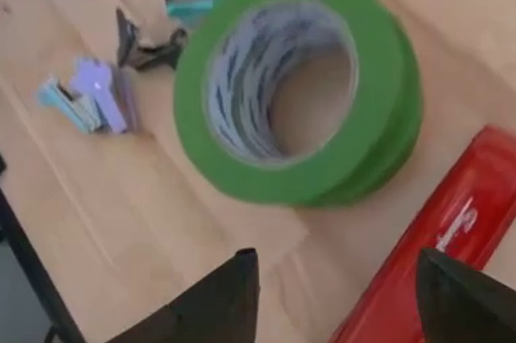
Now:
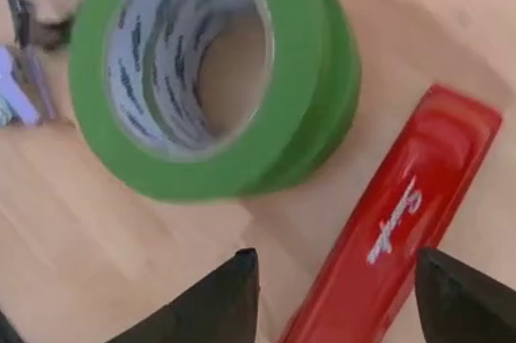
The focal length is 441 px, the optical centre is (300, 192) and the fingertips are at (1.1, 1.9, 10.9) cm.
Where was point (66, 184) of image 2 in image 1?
[140, 187]
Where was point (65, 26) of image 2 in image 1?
[159, 51]
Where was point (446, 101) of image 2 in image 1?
[500, 138]
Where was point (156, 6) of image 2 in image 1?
[252, 38]
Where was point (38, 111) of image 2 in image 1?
[125, 121]
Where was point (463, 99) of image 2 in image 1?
[515, 137]
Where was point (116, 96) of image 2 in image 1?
[211, 109]
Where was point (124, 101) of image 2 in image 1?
[217, 115]
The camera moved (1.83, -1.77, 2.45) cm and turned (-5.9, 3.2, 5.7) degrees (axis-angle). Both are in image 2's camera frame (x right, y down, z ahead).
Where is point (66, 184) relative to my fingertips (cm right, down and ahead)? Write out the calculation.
Same point in image 1: (140, 187)
Lens distortion: small
Corrected for the turn = (140, 187) rotated by (5.9, -3.2, -5.7) degrees = (109, 158)
Disparity in x = 109 − 66 = 43 px
Pixels from centre = 109 − 300 = -191 px
Depth = (focal length × move right − pixels from centre × move ahead) ÷ disparity = (441 × 1.83 − (-191) × 2.45) ÷ 43 = (807.03 − (-467.95)) ÷ 43 = 1274.98 ÷ 43 = 29.7 cm
Right of the camera = (x − centre x) × depth ÷ focal length = (66 − 300) × 29.7 ÷ 441 = -15.8 cm
Down from the camera = (y − centre y) × depth ÷ focal length = (184 − 192) × 29.7 ÷ 441 = -0.5 cm
From the fingertips = (right, down, depth) − fingertips = (-15.8, -0.5, 29.7) − (1.1, 1.9, 10.9) = (-16.9, -2.4, 18.8) cm
Is that point where the fingertips would close? no
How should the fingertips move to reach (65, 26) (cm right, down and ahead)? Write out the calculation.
Same point in image 1: (159, 51)
Lens distortion: small
Corrected for the turn = (159, 51) rotated by (5.9, -3.2, -5.7) degrees = (109, 13)
Disparity in x = 109 − 65 = 44 px
Pixels from centre = 109 − 300 = -191 px
Depth = (focal length × move right − pixels from centre × move ahead) ÷ disparity = (441 × 1.83 − (-191) × 2.45) ÷ 44 = (807.03 − (-467.95)) ÷ 44 = 1274.98 ÷ 44 = 29.0 cm
Right of the camera ≈ -15.5 cm
Down from the camera ≈ -11.1 cm
From the fingertips = (right, down, depth) − fingertips = (-15.5, -11.1, 29.0) − (1.1, 1.9, 10.9) = (-16.6, -13.0, 18.1) cm
Is that point where the fingertips would close? no
